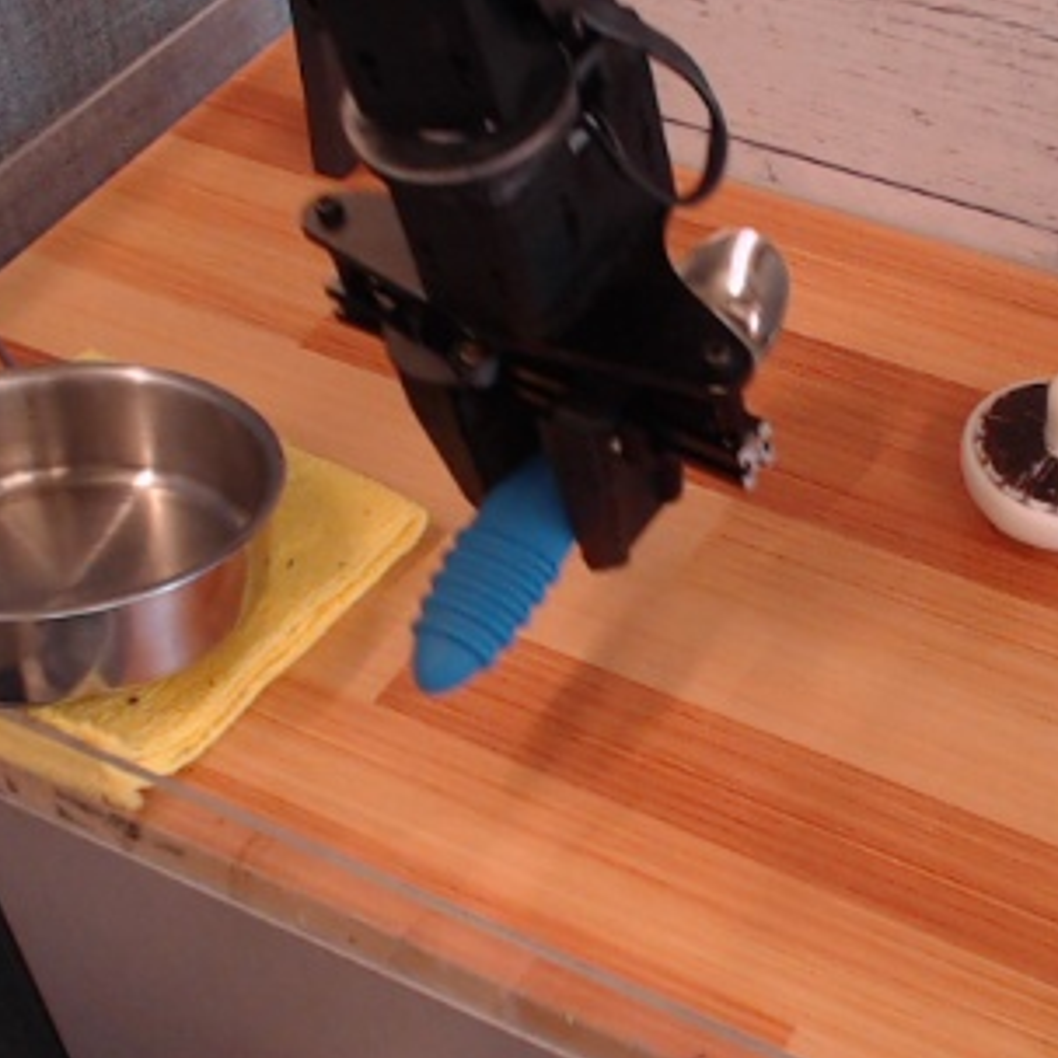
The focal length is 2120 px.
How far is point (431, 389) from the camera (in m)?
0.416
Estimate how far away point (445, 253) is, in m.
0.380
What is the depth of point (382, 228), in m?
0.409
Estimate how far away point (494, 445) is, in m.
0.436
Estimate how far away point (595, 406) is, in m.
0.393
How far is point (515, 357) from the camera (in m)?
0.409
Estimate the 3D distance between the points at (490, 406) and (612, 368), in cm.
5.6
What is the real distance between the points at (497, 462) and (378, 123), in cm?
10.1
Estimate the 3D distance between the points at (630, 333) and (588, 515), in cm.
5.0
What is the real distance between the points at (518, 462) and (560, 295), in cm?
6.9
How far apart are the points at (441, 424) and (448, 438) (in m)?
0.005
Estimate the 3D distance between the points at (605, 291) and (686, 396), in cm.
2.5
